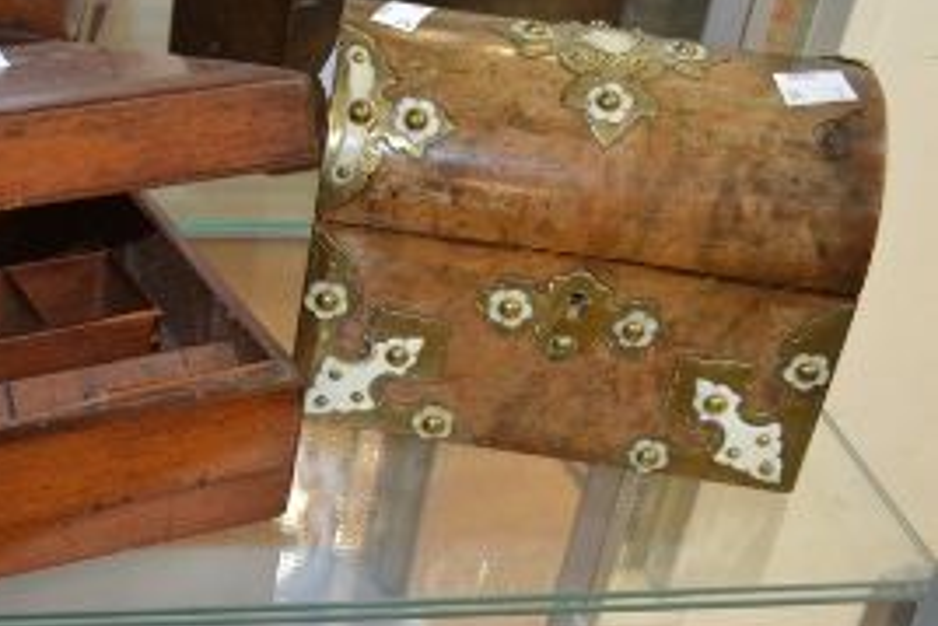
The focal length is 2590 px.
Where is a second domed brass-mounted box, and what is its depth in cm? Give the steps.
Pixel: (586, 239)
Edge pixels: (320, 218), (866, 267)
Apparent size = sqrt((866 - 320)^2 + (267 - 218)^2) = 548 px
Physical size: about 20.9 cm
Distance from the camera = focal length * physical size / apparent size = 2590 * 20.9 / 548 = 98.8 cm
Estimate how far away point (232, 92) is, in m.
0.935
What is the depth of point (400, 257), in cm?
99.7
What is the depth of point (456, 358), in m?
1.012
